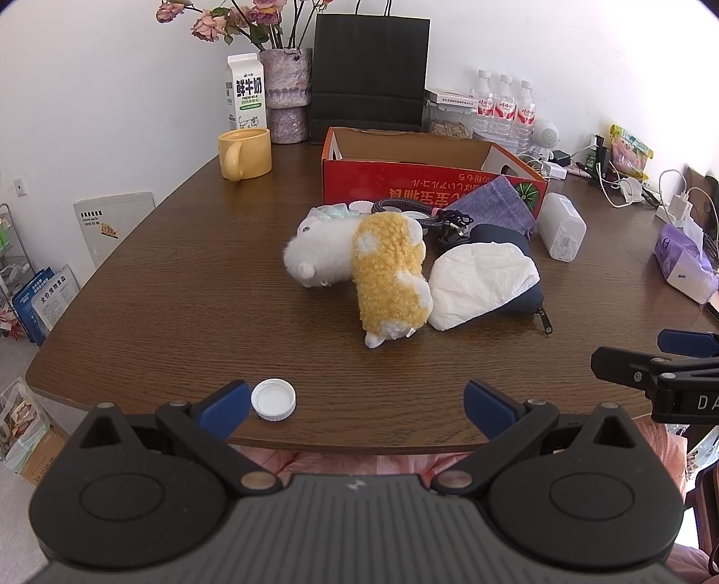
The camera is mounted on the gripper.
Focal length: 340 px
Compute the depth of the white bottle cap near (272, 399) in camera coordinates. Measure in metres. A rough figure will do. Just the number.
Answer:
0.21
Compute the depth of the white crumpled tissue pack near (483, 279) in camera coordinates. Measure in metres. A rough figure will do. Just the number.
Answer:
0.29
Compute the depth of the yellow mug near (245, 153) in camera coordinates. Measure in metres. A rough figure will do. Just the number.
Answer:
0.51
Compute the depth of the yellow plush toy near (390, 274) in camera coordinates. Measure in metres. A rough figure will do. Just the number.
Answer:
0.24
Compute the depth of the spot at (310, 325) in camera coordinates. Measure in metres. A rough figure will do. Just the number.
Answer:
0.28
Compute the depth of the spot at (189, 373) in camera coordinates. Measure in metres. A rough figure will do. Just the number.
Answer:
0.23
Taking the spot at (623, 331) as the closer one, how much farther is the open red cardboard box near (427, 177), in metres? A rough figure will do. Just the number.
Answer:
0.13
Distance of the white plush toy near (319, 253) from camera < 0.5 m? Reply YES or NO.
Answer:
YES.
